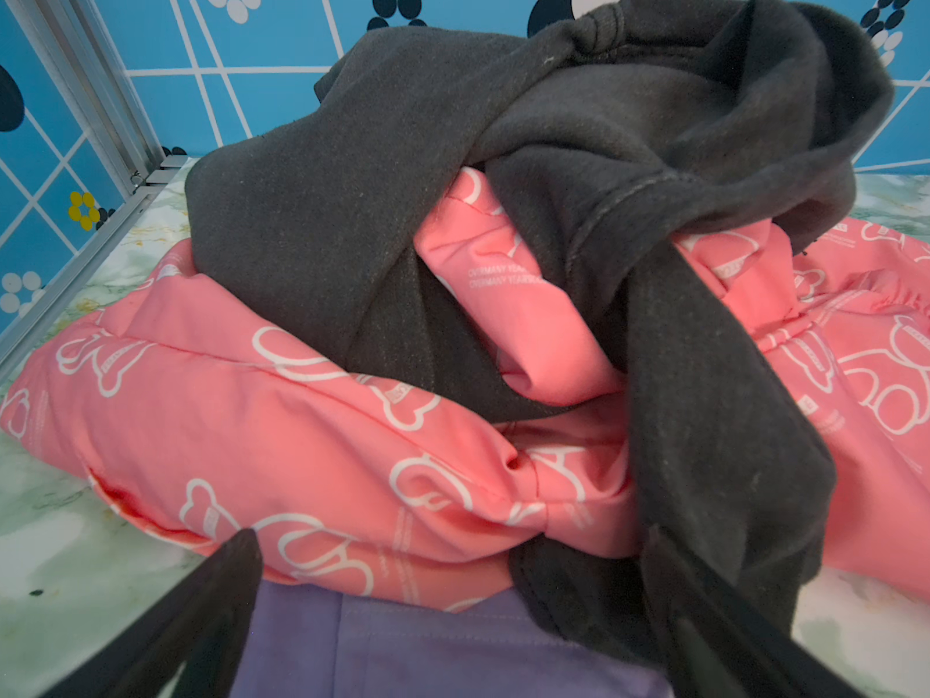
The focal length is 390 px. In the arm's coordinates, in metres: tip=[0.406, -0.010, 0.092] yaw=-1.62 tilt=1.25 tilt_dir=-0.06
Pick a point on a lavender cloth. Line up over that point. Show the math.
Lavender cloth: pixel (330, 645)
Spot straight below the gripper: (438, 606)
Error right in the image ≈ -0.038 m
Error up in the image ≈ -0.009 m
Image right, in the arm's axes = (cos(yaw), sin(yaw)) = (cos(-1.62), sin(-1.62)) = (-0.049, -0.999)
Image up, in the arm's axes = (-sin(yaw), cos(yaw)) = (0.999, -0.049)
Move = error right · image right + error up · image up = -0.038 · (-0.049, -0.999) + (-0.009) · (0.999, -0.049) = (-0.007, 0.038) m
Goal = tip + move = (0.406, -0.010) + (-0.007, 0.038) = (0.399, 0.028) m
Distance to move = √((-0.007)² + 0.038²) = 0.039 m
Already lined up (within 0.02 m)? 0.039 ≥ 0.02, so no
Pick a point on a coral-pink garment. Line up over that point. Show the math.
Coral-pink garment: pixel (218, 432)
Spot straight below the gripper: (438, 606)
Error right in the image ≈ -0.068 m
Error up in the image ≈ 0.031 m
Image right, in the arm's axes = (cos(yaw), sin(yaw)) = (cos(-1.62), sin(-1.62)) = (-0.049, -0.999)
Image up, in the arm's axes = (-sin(yaw), cos(yaw)) = (0.999, -0.049)
Move = error right · image right + error up · image up = -0.068 · (-0.049, -0.999) + 0.031 · (0.999, -0.049) = (0.034, 0.066) m
Goal = tip + move = (0.406, -0.010) + (0.034, 0.066) = (0.440, 0.056) m
Distance to move = √(0.034² + 0.066²) = 0.074 m
Already lined up (within 0.02 m)? 0.074 ≥ 0.02, so no
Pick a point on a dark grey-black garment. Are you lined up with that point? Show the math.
Dark grey-black garment: pixel (664, 117)
Spot straight below the gripper: (438, 606)
Error right in the image ≈ 0.064 m
Error up in the image ≈ 0.094 m
Image right, in the arm's axes = (cos(yaw), sin(yaw)) = (cos(-1.62), sin(-1.62)) = (-0.049, -0.999)
Image up, in the arm's axes = (-sin(yaw), cos(yaw)) = (0.999, -0.049)
Move = error right · image right + error up · image up = 0.064 · (-0.049, -0.999) + 0.094 · (0.999, -0.049) = (0.091, -0.069) m
Goal = tip + move = (0.406, -0.010) + (0.091, -0.069) = (0.497, -0.079) m
Distance to move = √(0.091² + (-0.069)²) = 0.114 m
Lined up (within 0.02 m)? 0.114 ≥ 0.02, so no
